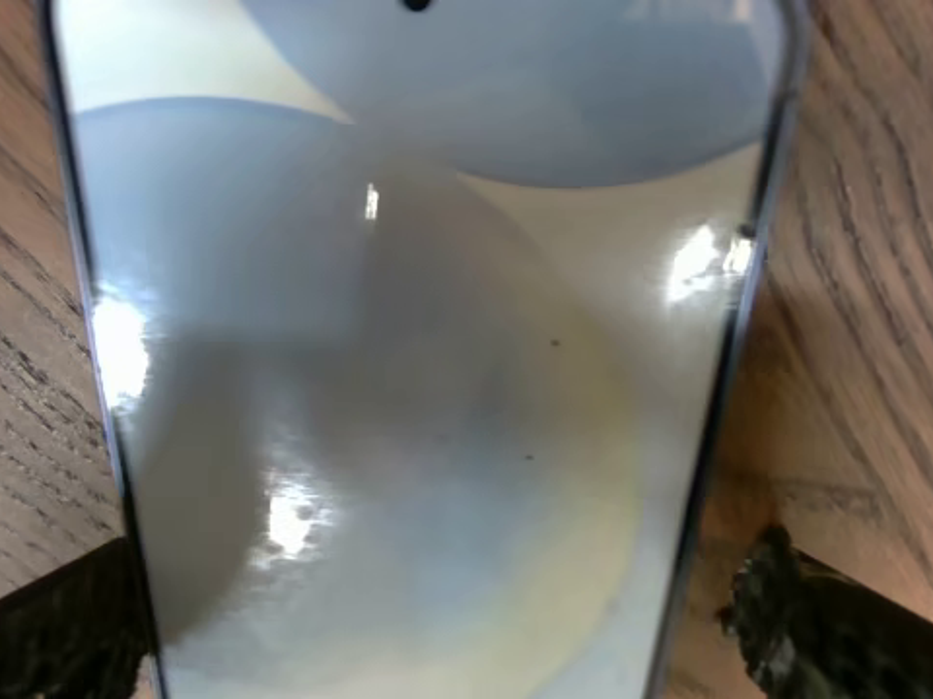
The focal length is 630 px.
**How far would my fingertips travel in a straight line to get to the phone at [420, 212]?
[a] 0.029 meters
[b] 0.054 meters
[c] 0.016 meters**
b

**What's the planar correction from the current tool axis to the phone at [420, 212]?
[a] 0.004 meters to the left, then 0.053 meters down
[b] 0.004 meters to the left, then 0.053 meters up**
b

